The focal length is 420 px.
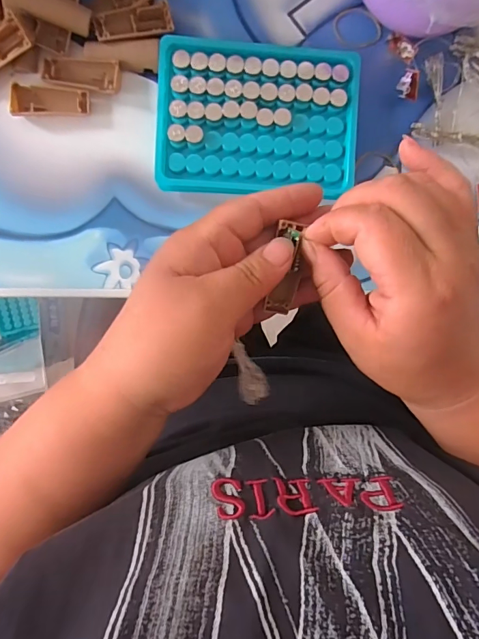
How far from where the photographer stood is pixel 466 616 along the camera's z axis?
15.2 cm

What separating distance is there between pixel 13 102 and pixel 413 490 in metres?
0.333

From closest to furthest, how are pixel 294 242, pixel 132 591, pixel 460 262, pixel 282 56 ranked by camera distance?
1. pixel 132 591
2. pixel 460 262
3. pixel 294 242
4. pixel 282 56

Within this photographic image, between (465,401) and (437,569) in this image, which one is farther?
(465,401)

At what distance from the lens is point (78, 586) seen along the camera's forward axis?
16.1 cm

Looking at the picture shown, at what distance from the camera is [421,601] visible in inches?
6.14

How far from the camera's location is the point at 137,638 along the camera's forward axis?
143 millimetres

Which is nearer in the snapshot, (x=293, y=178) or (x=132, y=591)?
(x=132, y=591)

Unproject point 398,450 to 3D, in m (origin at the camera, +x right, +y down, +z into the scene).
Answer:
(0.088, 0.072, 0.230)

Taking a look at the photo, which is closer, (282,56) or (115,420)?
(115,420)

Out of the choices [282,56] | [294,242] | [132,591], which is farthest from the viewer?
[282,56]

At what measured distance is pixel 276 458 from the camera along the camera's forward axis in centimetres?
21.4

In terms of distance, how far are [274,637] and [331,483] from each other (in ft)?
0.229

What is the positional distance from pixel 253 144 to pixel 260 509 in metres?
0.222

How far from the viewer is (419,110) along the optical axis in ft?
0.984

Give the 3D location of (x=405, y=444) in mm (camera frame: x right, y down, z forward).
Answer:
(94, 71, 235)

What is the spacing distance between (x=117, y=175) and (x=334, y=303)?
0.181 meters

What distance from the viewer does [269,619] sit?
15.2cm

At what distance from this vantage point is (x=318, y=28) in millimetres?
292

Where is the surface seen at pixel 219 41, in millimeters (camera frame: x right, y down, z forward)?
(-13, -183, 275)

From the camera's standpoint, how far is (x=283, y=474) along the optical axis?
0.669 feet

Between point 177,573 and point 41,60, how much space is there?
1.032 feet

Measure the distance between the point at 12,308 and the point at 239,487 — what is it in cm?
69.2
